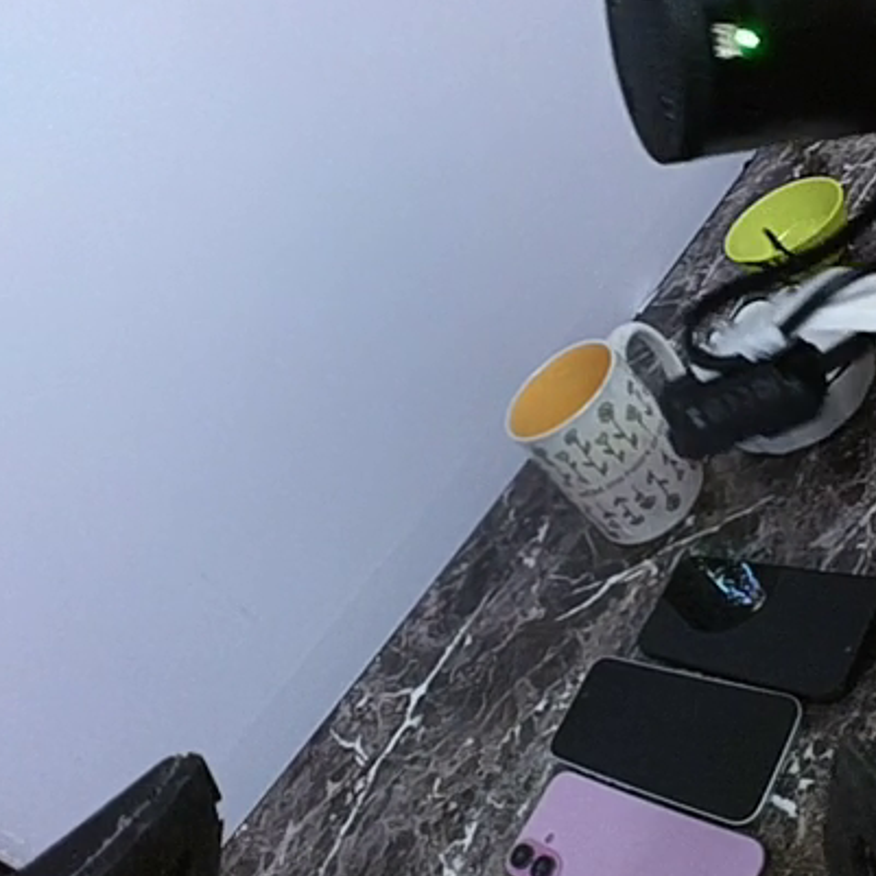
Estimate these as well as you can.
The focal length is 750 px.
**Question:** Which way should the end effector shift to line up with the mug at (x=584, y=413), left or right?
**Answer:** right

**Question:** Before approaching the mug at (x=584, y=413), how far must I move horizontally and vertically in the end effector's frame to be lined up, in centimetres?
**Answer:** right: 4.1 cm and down: 9.6 cm

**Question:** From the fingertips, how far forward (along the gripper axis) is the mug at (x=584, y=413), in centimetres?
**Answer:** 33.6 cm

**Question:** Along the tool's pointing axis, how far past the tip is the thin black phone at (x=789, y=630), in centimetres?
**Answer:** 22.3 cm

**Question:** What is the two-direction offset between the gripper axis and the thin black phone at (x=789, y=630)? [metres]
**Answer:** right: 0.145 m and down: 0.169 m

